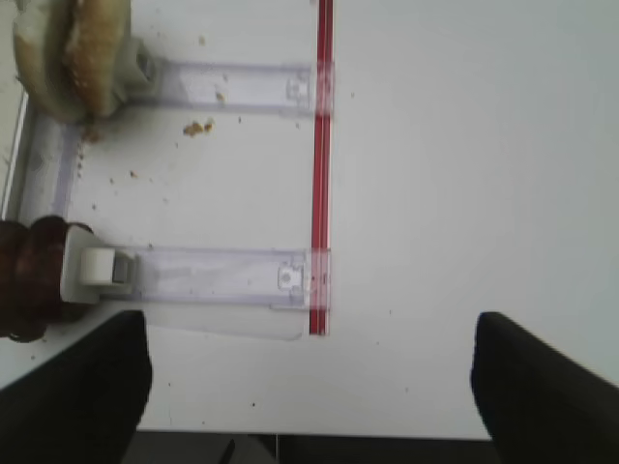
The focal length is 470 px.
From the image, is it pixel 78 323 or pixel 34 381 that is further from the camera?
pixel 78 323

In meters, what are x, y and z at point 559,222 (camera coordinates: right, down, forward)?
(0.159, 0.003, 0.307)

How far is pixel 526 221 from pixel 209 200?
0.204 m

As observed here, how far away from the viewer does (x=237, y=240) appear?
29.6 centimetres

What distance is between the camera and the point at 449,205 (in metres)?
0.307

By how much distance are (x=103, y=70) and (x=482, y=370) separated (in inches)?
9.07

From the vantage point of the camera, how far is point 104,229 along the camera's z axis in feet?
0.969

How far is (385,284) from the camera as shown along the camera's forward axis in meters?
0.293

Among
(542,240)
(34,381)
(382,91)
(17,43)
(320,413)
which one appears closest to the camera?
(34,381)

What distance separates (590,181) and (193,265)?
0.263 metres

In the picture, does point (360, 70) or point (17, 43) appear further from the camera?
point (360, 70)

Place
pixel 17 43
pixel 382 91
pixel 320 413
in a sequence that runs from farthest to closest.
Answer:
pixel 382 91, pixel 320 413, pixel 17 43

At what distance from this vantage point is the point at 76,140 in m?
0.309

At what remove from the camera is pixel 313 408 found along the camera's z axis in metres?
0.276

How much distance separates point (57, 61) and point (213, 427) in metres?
0.217

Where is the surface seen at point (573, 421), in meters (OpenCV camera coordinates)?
(0.043, 0.034, 0.078)

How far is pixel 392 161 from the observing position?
313 mm

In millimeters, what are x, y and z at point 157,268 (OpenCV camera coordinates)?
(-95, 31, 290)

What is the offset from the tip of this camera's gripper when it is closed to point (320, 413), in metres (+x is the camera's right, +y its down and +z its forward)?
(0.005, 0.081, 0.156)

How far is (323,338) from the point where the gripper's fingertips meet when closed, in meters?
0.170

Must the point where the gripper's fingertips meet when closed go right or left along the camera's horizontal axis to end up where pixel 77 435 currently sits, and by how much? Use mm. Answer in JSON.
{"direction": "left", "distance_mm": 43}

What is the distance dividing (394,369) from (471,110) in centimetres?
17.9

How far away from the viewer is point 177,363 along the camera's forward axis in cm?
27.9

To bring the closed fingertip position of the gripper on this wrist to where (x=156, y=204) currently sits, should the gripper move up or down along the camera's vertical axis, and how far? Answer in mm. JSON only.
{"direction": "up", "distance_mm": 41}

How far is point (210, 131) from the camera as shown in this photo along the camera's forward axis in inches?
12.37

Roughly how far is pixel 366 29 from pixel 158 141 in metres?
0.165

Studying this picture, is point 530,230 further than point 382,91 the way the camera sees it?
No
